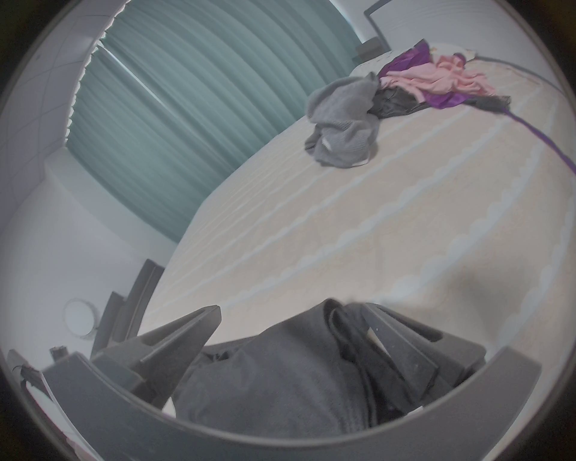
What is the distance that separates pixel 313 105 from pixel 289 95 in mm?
1177

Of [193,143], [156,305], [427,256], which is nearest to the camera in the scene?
[427,256]

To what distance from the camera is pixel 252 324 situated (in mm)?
174

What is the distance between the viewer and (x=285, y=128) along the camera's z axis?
1244mm

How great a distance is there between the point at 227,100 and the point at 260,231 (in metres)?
1.404

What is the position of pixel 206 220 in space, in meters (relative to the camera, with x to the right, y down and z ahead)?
(-0.394, -0.051, 0.705)

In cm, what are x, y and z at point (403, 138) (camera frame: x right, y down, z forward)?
(18.8, -15.0, 19.4)

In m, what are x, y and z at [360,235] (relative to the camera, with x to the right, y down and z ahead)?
(0.077, 0.005, 0.155)

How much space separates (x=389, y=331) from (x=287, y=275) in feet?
0.447

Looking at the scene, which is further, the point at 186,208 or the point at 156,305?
the point at 186,208

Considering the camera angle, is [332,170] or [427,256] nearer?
[427,256]

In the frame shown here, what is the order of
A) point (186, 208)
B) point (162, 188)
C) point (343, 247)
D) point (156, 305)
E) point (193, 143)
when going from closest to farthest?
point (343, 247), point (156, 305), point (193, 143), point (162, 188), point (186, 208)

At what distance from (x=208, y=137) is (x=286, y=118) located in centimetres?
74.3

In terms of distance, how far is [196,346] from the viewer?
0.061 m

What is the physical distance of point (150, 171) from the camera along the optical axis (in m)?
1.371

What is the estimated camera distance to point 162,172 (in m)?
1.409

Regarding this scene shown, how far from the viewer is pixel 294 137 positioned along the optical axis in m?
0.626

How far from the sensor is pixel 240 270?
260 millimetres

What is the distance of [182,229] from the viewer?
6.672ft

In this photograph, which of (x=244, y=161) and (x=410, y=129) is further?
(x=244, y=161)

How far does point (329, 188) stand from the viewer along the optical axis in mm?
237

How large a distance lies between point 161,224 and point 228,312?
8.082 feet

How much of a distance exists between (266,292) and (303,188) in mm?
197
